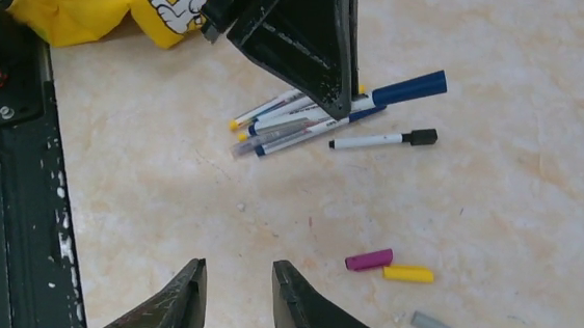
Am I, at my fingertips, closer than 10 centimetres to the purple cap located at (x=379, y=258)?
No.
Am I, at my fingertips, closer than 9 centimetres to the blue cap located at (x=432, y=84)?
No.
